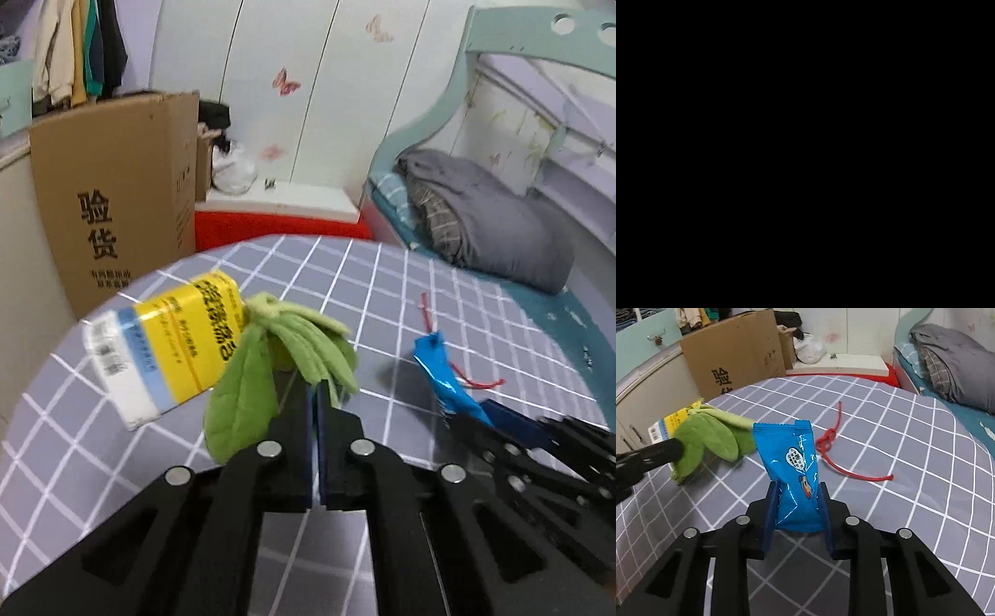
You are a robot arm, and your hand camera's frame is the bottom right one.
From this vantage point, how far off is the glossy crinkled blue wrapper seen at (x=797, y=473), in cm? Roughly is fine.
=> The distance from the camera to the glossy crinkled blue wrapper seen at (x=797, y=473) is 12 cm.
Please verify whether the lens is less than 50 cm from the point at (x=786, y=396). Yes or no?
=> Yes
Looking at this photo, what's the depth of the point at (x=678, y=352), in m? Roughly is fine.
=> The point at (x=678, y=352) is at a depth of 0.62 m.
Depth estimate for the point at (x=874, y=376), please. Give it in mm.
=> The point at (x=874, y=376) sits 960 mm from the camera.
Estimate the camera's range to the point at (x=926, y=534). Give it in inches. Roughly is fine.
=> In this image, the depth of the point at (x=926, y=534) is roughly 4 in.
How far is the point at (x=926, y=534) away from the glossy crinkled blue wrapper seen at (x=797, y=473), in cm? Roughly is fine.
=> distance from the point at (x=926, y=534) to the glossy crinkled blue wrapper seen at (x=797, y=473) is roughly 11 cm
